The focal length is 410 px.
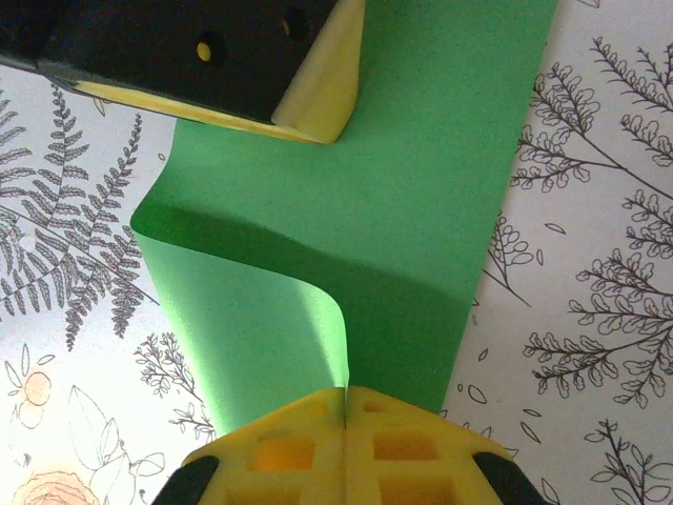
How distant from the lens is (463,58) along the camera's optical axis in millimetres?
109

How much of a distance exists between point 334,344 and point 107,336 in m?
0.074

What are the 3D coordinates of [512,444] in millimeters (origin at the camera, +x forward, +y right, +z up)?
(96, 41, -45)

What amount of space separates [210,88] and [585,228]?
8.9 cm

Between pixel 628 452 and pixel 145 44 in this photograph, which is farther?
pixel 628 452

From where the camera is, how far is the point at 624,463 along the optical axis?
90mm

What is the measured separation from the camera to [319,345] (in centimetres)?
10.8

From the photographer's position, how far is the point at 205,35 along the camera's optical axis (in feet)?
0.217

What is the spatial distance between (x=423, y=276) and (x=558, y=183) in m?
0.041

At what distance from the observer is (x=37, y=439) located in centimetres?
12.8

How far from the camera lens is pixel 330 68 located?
8.6 centimetres

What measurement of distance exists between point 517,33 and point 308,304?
9.1 centimetres

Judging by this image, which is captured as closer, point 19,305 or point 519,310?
point 519,310

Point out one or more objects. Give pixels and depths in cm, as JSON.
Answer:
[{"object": "paper", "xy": [421, 189], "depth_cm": 10.8}]

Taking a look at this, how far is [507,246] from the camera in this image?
0.102 metres

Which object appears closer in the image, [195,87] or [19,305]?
[195,87]

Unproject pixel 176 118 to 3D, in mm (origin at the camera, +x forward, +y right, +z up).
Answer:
(131, -53, 43)

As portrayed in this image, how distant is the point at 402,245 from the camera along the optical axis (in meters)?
0.107
